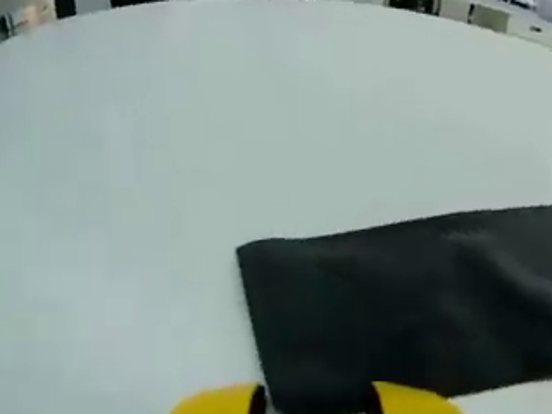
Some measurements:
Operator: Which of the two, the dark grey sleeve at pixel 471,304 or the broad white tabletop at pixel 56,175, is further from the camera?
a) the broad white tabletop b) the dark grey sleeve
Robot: a
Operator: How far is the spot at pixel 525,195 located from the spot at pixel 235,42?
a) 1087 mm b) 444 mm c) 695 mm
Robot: b
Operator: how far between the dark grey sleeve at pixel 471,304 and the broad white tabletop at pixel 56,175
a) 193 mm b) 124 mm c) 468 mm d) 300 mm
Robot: d
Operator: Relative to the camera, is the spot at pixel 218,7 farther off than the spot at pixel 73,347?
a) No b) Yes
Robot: b
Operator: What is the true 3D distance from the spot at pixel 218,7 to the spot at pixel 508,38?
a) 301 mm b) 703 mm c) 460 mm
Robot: b
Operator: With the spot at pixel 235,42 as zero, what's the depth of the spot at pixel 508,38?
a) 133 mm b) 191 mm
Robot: b
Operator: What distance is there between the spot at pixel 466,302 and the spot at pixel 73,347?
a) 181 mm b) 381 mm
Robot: a
